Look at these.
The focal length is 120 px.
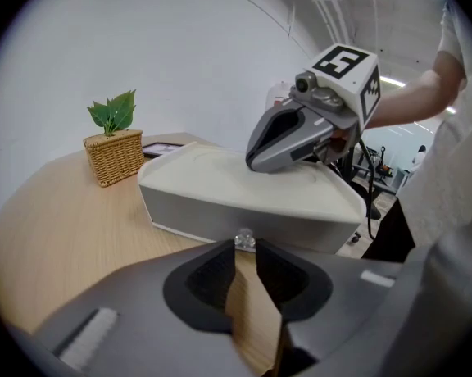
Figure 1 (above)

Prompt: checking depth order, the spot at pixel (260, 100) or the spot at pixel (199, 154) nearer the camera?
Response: The spot at pixel (199, 154)

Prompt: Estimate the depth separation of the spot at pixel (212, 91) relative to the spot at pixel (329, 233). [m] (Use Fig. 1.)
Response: ~0.692 m

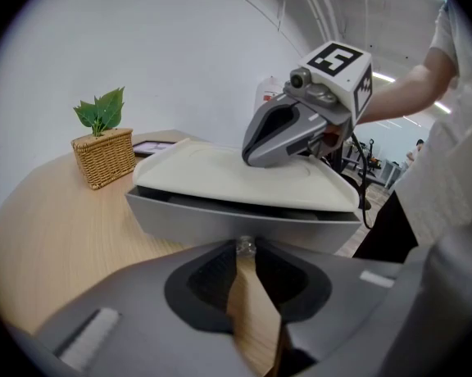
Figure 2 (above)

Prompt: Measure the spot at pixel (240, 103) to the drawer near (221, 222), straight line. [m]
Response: ~1.313 m

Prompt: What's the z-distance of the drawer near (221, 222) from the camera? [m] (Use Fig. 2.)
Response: ~0.112 m

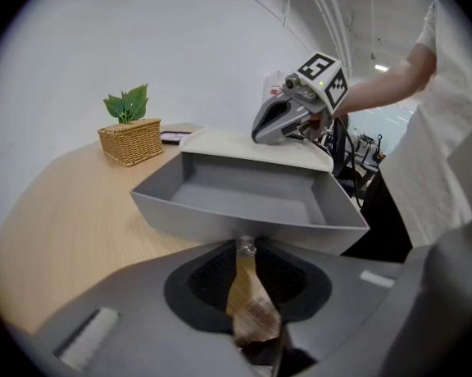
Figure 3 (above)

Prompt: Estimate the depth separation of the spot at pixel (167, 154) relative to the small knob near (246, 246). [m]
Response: ~0.228 m

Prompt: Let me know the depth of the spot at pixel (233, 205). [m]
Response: ~0.170 m

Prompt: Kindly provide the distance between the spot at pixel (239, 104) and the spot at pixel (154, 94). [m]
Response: ~0.784 m

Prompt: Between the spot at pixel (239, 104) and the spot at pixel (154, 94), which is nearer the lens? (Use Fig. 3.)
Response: The spot at pixel (154, 94)

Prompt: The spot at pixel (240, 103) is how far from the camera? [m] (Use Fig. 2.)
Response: ~1.081 m

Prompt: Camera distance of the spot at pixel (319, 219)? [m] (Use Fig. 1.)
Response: ~0.097 m

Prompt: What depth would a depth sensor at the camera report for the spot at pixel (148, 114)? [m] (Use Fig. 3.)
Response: ~0.649 m

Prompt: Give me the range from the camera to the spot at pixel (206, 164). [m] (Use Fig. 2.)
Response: ~0.145 m

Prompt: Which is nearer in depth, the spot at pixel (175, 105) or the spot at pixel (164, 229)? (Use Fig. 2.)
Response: The spot at pixel (164, 229)

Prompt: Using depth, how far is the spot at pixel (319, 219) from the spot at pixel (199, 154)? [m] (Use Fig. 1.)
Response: ~0.181 m

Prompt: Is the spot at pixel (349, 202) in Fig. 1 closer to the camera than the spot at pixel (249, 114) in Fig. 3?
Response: Yes

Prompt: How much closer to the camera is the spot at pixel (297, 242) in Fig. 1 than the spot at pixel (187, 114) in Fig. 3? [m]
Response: 0.711 m

